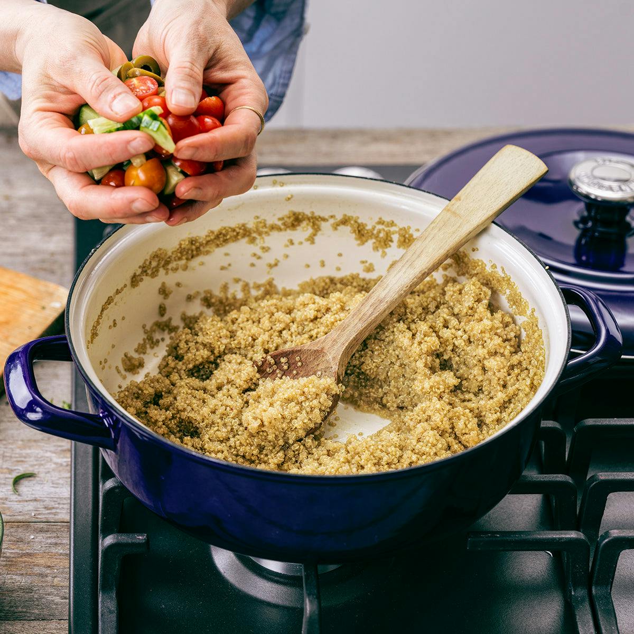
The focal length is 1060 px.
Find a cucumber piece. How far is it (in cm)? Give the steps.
Location: (156, 129)
Opposite edges: (145, 111), (171, 152)
Apparent size = sqrt((171 - 145)^2 + (152 - 111)^2) = 49 px
Actual size ≈ 2.7 cm
Distance from the camera = focal length * actual size / apparent size = 1060 * 2.7 / 49 = 58.4 cm
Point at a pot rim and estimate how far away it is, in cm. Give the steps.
Location: (315, 476)
Opposite edges: (91, 389), (566, 362)
Apparent size = sqrt((566 - 91)^2 + (389 - 362)^2) = 476 px
Actual size ≈ 23.3 cm
Distance from the camera = focal length * actual size / apparent size = 1060 * 23.3 / 476 = 51.9 cm
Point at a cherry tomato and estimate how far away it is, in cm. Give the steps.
Location: (147, 175)
Opposite edges: (126, 175), (165, 176)
Apparent size = sqrt((165 - 126)^2 + (176 - 175)^2) = 39 px
Actual size ≈ 2.2 cm
Distance from the camera = focal length * actual size / apparent size = 1060 * 2.2 / 39 = 59.8 cm
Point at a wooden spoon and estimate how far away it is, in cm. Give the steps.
Location: (413, 264)
Opposite edges: (261, 376), (532, 155)
Apparent size = sqrt((532 - 261)^2 + (376 - 155)^2) = 350 px
Actual size ≈ 22.6 cm
Distance from the camera = focal length * actual size / apparent size = 1060 * 22.6 / 350 = 68.4 cm
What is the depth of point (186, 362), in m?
0.707
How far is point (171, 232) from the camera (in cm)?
71.5
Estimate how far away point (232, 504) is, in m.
0.537
